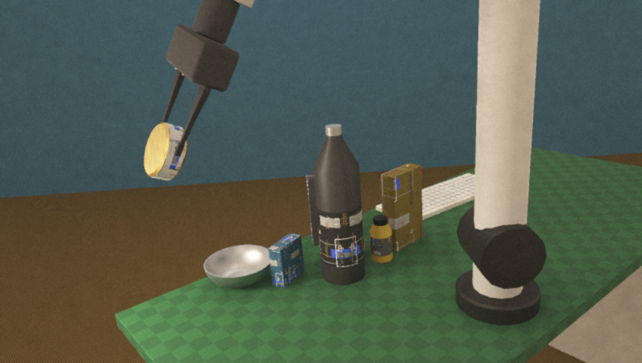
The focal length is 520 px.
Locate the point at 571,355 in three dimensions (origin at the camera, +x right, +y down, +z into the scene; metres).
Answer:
(0.999, 0.697, 2.078)

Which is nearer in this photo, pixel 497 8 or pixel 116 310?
pixel 497 8

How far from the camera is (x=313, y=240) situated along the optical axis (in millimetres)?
1194

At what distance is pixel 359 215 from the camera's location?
99.5 cm

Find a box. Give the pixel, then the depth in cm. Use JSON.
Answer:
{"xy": [403, 203], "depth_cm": 111.9}

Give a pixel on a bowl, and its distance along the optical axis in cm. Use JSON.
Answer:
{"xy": [238, 265], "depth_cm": 111.4}

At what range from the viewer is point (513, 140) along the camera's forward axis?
2.578 ft

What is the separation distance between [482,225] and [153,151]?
0.535 metres

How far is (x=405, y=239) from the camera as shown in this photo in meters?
1.151

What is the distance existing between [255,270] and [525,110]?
2.040 feet

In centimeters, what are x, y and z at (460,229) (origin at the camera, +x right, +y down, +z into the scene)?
(24.8, 8.5, 92.4)

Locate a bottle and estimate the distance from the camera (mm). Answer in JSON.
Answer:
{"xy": [339, 210], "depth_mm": 970}

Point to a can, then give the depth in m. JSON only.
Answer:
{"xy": [164, 152], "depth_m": 0.752}

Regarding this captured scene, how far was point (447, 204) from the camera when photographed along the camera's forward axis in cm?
133.0

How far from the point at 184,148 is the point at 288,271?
1.227ft

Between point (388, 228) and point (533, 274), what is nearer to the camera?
point (533, 274)

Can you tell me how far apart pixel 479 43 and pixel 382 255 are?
492mm

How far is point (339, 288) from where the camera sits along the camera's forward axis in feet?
3.323

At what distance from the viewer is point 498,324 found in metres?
0.861

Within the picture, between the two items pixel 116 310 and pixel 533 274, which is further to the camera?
pixel 116 310

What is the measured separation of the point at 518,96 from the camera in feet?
2.506
